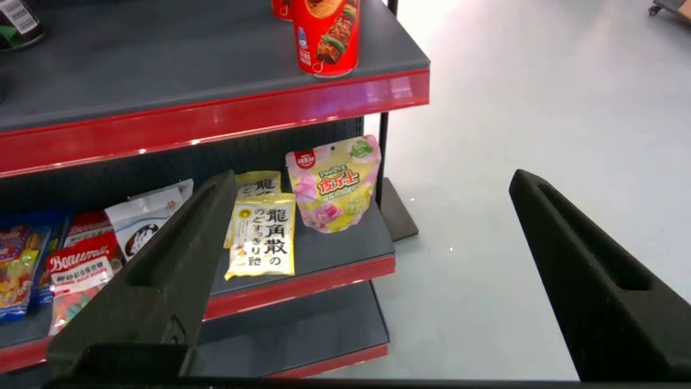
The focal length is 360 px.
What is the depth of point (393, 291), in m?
1.29
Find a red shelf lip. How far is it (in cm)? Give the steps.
Location: (76, 144)
Opposite edges: (211, 102), (217, 139)
Span in pixels = sqrt((217 - 211)^2 + (139 - 102)^2) = 37 px
True span: about 3.8 cm
Depth = focal length * true span / span in pixels = 360 * 3.8 / 37 = 37.0 cm
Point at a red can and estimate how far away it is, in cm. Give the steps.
Location: (325, 17)
Opposite edges: (296, 38), (357, 38)
Span in pixels = 357 - 296 = 61 px
True span: about 6.3 cm
Depth = focal length * true span / span in pixels = 360 * 6.3 / 61 = 37.2 cm
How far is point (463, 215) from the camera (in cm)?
151.1
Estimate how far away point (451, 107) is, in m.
1.92
